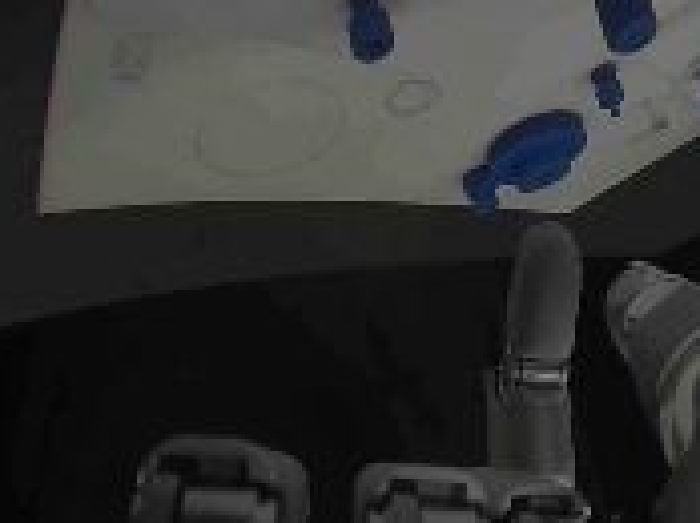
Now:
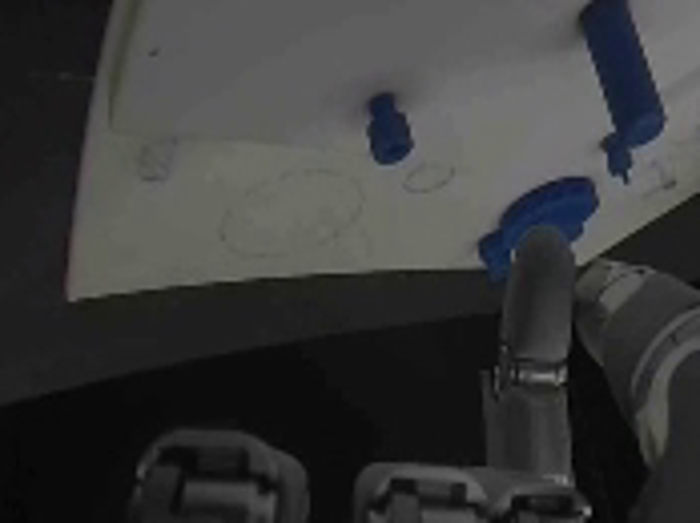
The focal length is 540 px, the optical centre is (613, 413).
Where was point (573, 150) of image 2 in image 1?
[562, 78]
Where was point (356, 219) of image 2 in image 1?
[337, 138]
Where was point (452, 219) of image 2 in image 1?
[436, 146]
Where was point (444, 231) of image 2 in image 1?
[428, 160]
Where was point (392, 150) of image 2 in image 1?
[372, 47]
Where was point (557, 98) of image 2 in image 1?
[546, 10]
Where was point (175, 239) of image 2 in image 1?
[151, 149]
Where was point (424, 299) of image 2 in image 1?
[407, 237]
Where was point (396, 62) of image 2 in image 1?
out of view
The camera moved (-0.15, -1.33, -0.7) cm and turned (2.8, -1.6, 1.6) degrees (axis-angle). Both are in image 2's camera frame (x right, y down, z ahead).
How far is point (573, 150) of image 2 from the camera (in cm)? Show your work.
In image 1: (562, 78)
Lens distortion: too large to triangulate
Estimated depth: about 27.0 cm
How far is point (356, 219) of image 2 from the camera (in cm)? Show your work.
In image 1: (337, 138)
Lens distortion: too large to triangulate
Estimated depth: about 23.3 cm
